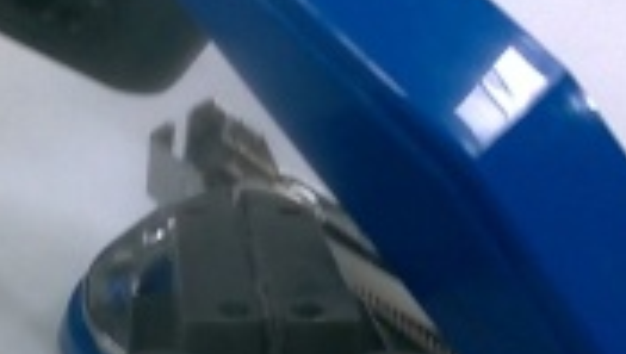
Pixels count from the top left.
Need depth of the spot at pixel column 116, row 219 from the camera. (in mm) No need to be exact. 161 mm.
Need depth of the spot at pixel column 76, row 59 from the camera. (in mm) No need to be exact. 106 mm.
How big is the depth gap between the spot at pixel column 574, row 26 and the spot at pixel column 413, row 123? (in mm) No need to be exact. 151 mm.
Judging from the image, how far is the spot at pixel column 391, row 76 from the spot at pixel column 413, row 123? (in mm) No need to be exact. 5 mm.
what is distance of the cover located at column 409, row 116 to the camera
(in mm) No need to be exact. 84 mm.
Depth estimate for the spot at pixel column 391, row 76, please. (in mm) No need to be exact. 84 mm.
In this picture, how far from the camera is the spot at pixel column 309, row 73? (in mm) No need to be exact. 87 mm.
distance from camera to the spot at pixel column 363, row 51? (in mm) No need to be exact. 85 mm.
